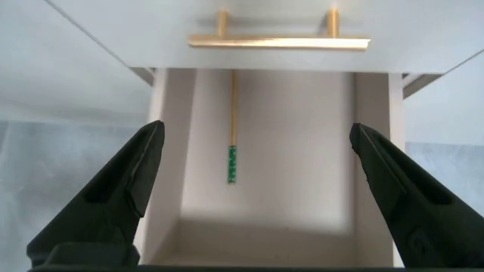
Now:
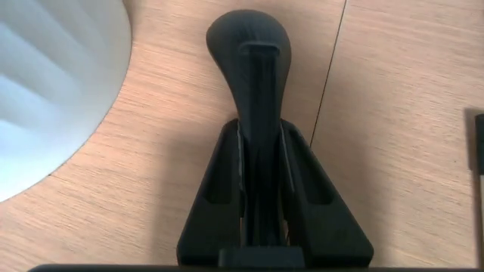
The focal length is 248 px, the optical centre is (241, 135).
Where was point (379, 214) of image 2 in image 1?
out of view
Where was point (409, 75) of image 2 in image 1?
out of view
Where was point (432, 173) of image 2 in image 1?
out of view
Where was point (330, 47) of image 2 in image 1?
out of view
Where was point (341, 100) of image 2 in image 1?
out of view
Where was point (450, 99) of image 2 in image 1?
out of view
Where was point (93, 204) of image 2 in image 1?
out of view
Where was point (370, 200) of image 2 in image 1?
out of view
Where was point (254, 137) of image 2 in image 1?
moved
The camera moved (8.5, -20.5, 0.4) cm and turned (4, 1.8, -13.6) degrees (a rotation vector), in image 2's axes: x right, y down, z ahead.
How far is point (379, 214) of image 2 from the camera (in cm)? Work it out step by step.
Match in image 1: out of view, so can't triangulate
Depth ≈ 11.5 cm
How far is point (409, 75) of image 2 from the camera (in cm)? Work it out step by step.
Match in image 1: out of view, so can't triangulate
Depth ≈ 13.8 cm
